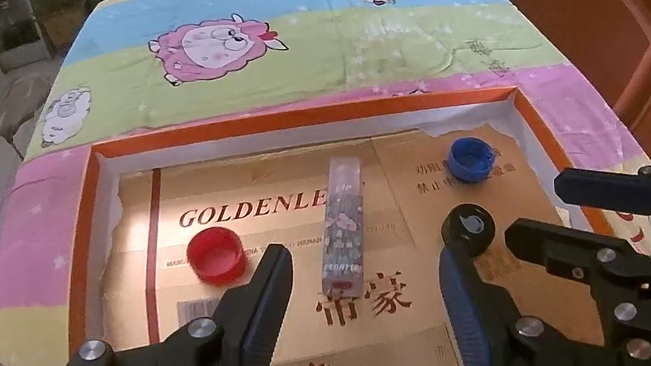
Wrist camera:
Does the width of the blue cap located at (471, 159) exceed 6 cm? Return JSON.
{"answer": false}

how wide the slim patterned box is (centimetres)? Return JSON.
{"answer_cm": 2.0}

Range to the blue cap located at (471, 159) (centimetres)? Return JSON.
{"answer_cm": 25.0}

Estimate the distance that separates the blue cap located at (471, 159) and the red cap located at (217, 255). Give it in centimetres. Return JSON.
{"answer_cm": 16.7}

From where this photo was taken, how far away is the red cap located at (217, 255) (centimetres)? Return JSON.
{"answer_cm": 18.4}

